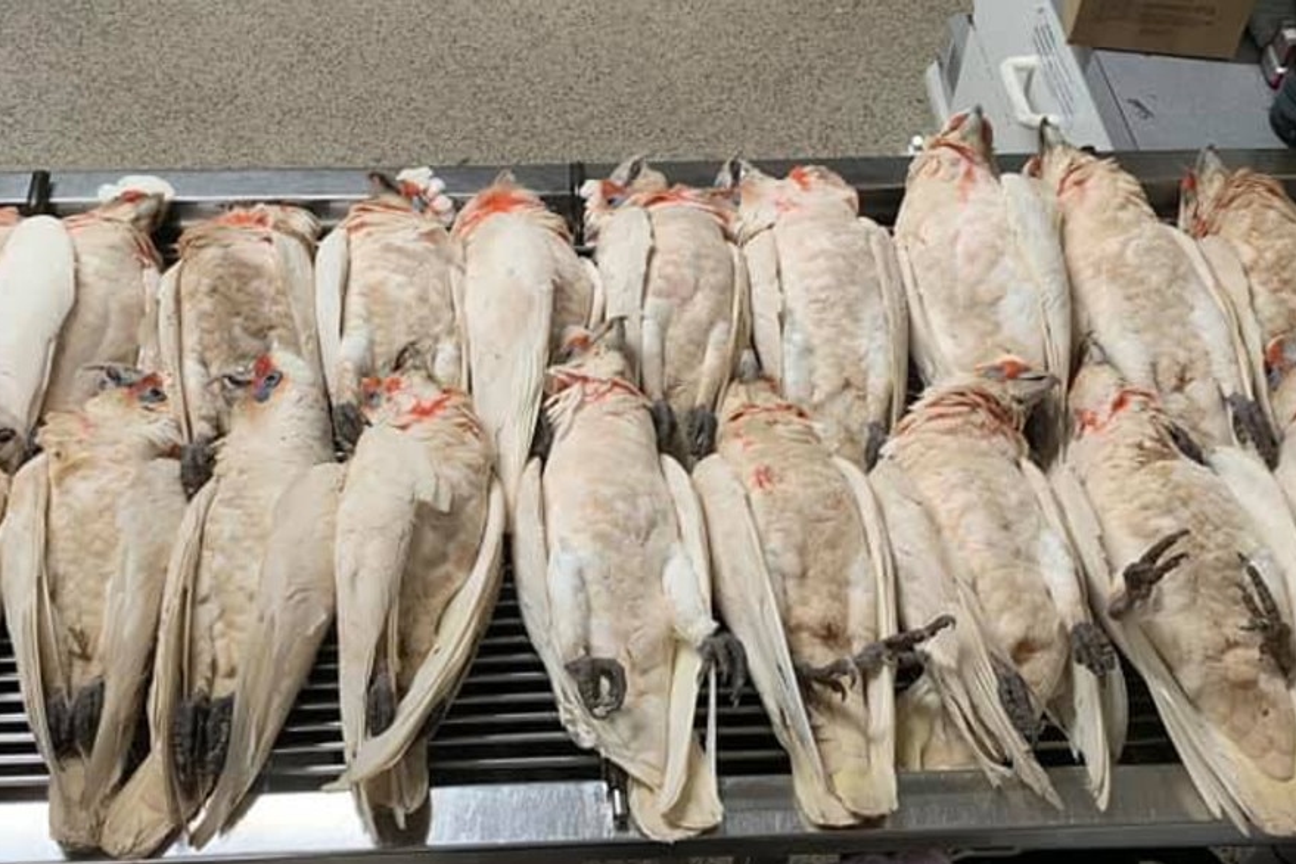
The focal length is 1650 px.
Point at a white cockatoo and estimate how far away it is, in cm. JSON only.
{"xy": [619, 590], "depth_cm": 107.2}
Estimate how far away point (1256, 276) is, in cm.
128.6
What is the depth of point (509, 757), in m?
1.06
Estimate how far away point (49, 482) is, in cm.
111.1
